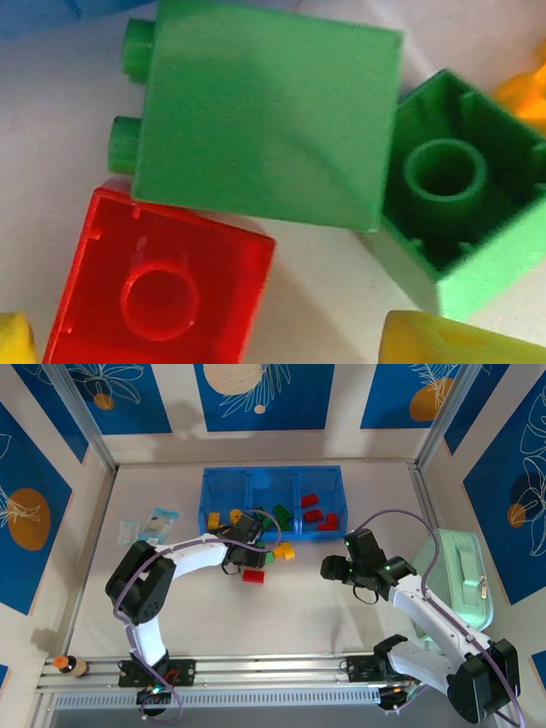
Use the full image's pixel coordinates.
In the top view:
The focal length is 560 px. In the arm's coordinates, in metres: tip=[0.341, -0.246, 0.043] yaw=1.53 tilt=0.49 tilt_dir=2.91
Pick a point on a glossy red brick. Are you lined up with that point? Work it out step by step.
Glossy red brick: at (158, 301)
Where the gripper would land: (207, 341)
Gap right in the image ≈ -0.008 m
Gap up in the image ≈ 0.007 m
Image right, in the arm's axes = (cos(yaw), sin(yaw)) = (cos(1.53), sin(1.53)) = (0.041, 0.999)
Image up, in the arm's axes = (-sin(yaw), cos(yaw)) = (-0.999, 0.041)
Move = gap right × image right + gap up × image up = -0.008 × (0.041, 0.999) + 0.007 × (-0.999, 0.041) = (-0.007, -0.008) m
New position = tip + move = (0.341, -0.246) + (-0.007, -0.008) = (0.334, -0.254) m
Length of the move = √((-0.007)² + (-0.008)²) = 0.011 m
Lined up (within 0.02 m)? 0.011 < 0.02, so yes
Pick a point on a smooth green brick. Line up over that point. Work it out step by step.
Smooth green brick: at (261, 128)
Where the gripper would land: (207, 341)
Gap right in the image ≈ 0.008 m
Gap up in the image ≈ 0.035 m
Image right, in the arm's axes = (cos(yaw), sin(yaw)) = (cos(1.53), sin(1.53)) = (0.041, 0.999)
Image up, in the arm's axes = (-sin(yaw), cos(yaw)) = (-0.999, 0.041)
Move = gap right × image right + gap up × image up = 0.008 × (0.041, 0.999) + 0.035 × (-0.999, 0.041) = (-0.035, 0.009) m
New position = tip + move = (0.341, -0.246) + (-0.035, 0.009) = (0.306, -0.237) m
Length of the move = √((-0.035)² + 0.009²) = 0.036 m
Lined up to begin with (within 0.02 m)? 0.036 ≥ 0.02, so no
